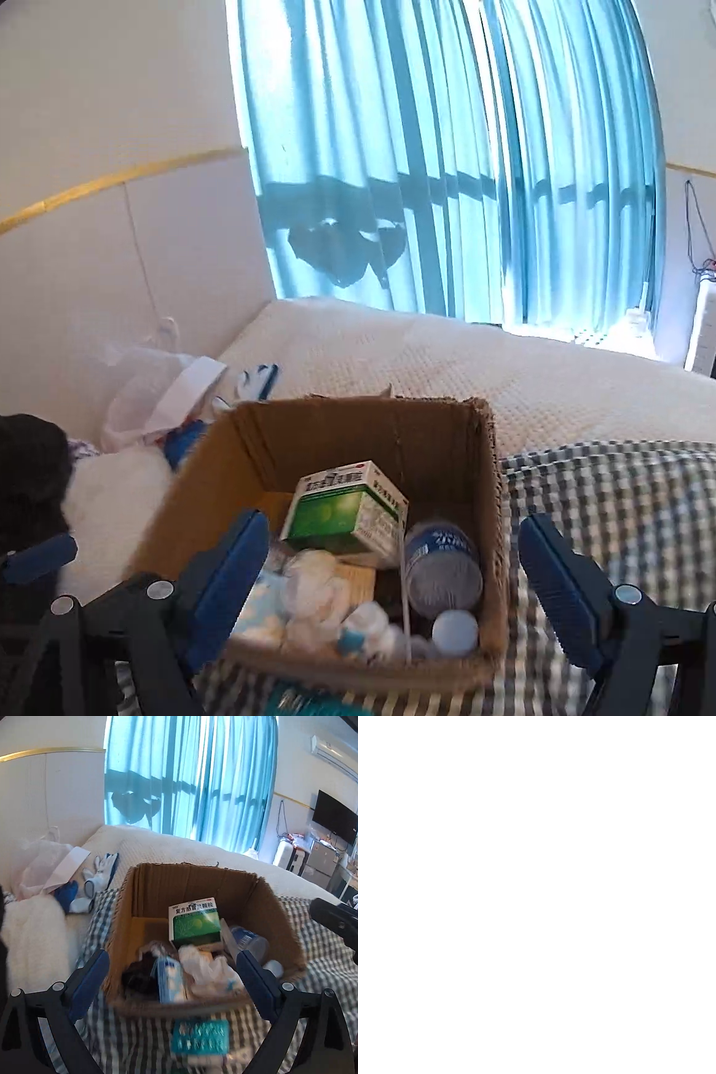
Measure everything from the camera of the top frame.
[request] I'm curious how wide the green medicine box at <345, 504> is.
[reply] ~4.5 inches
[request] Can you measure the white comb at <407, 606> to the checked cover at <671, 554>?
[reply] ~9.4 inches
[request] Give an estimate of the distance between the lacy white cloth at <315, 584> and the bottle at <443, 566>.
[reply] ~4.1 inches
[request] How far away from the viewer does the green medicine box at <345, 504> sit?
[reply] ~12.5 inches
